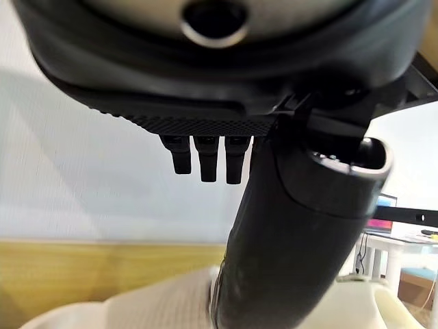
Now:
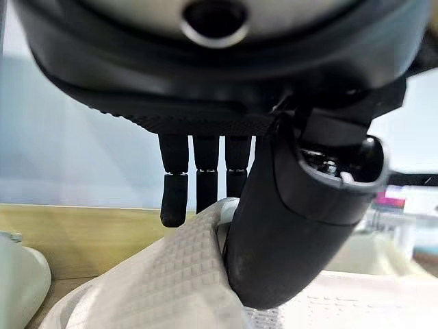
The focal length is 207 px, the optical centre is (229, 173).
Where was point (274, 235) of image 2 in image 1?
on the gripper
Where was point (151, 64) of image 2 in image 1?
on the gripper
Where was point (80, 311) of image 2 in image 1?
out of view
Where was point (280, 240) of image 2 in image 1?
on the gripper
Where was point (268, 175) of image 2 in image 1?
on the gripper
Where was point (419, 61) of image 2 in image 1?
moved
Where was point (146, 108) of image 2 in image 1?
on the gripper
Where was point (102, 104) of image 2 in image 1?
on the gripper
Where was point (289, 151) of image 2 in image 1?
on the gripper
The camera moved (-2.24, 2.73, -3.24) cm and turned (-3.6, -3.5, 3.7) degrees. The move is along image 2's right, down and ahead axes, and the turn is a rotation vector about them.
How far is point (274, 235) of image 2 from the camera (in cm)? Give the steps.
Match in image 1: it moves with the camera, so can't triangulate
Depth by eye ~ 6.7 cm
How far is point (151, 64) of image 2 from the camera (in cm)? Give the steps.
Match in image 1: it moves with the camera, so can't triangulate
Depth by eye ~ 5.2 cm
